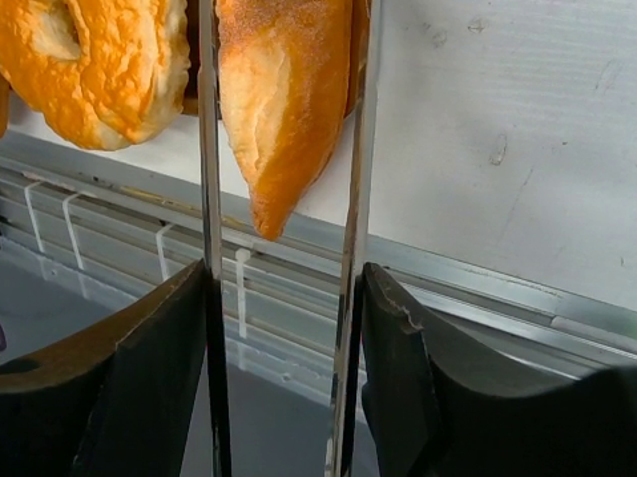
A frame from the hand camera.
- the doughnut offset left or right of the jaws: Left 10 centimetres
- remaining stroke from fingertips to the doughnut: 15 centimetres
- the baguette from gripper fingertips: 10 centimetres
